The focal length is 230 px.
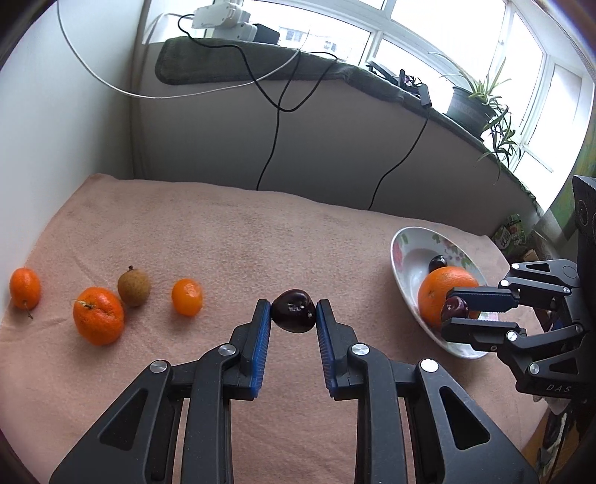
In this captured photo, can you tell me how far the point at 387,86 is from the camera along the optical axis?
310 mm

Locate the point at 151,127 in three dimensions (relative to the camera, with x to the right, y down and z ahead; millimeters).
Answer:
(-255, -216, 310)

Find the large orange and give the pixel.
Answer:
[443, 294]

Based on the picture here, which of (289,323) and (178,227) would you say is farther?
(178,227)

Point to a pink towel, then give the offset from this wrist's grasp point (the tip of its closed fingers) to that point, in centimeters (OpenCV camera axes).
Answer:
[231, 238], offset (-6.0, -4.3, 8.6)

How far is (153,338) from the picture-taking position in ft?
0.429

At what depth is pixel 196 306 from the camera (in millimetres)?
146

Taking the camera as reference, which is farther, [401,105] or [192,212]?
[401,105]

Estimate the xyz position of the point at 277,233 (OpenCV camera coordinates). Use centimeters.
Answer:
(-1.6, -1.4, 23.3)

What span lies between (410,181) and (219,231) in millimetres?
435

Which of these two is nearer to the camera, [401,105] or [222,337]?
[222,337]

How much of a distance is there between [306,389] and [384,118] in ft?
1.407

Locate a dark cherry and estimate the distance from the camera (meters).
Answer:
(293, 311), 0.111 meters

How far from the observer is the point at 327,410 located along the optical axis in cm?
12.7

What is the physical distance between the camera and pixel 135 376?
107mm

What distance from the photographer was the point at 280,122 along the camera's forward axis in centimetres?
34.0

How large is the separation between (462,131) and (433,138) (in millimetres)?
102

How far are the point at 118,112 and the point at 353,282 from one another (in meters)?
0.431

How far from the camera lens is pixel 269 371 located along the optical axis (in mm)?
141

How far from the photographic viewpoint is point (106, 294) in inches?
4.53
